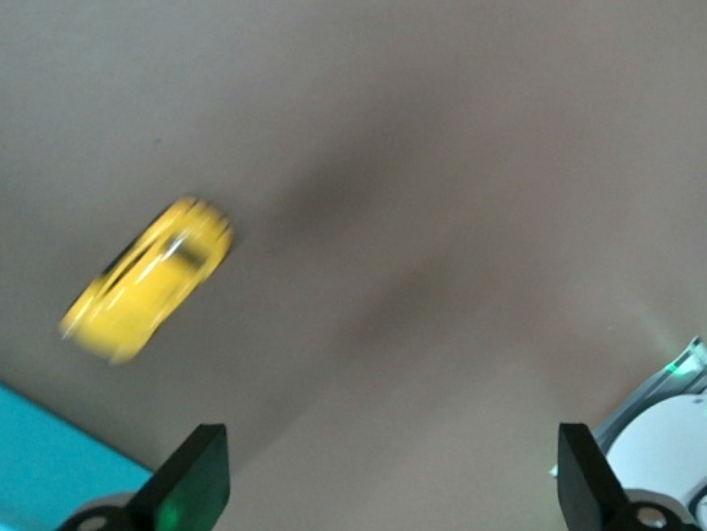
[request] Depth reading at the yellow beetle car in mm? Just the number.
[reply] 323
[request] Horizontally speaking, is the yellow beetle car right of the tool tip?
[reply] No.
